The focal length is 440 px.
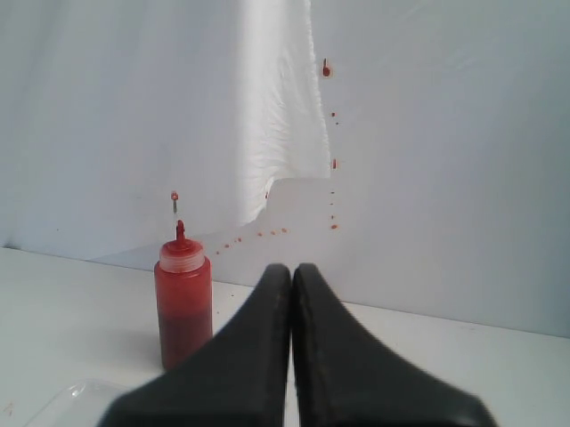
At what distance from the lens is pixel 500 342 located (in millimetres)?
663

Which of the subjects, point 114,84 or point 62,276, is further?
point 62,276

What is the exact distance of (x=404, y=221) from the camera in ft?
2.185

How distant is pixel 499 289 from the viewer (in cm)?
67.0

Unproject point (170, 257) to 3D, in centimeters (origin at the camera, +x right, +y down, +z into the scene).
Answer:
(-13.9, 7.5, 53.8)

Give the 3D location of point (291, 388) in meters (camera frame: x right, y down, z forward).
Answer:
(0.010, 0.246, 0.565)

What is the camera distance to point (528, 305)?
2.193 ft

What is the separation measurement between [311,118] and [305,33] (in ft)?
0.365

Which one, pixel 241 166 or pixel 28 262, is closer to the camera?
pixel 241 166

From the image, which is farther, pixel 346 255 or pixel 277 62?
pixel 346 255

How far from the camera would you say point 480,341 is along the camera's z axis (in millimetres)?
664

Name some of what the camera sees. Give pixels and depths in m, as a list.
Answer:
- bottle [183, 307]: 0.547 m

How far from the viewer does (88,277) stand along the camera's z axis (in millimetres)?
806

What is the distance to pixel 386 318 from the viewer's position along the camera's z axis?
0.709m

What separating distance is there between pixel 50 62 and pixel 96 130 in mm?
121

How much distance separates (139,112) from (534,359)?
691 millimetres

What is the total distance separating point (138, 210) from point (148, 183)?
60mm

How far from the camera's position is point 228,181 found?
0.619 meters
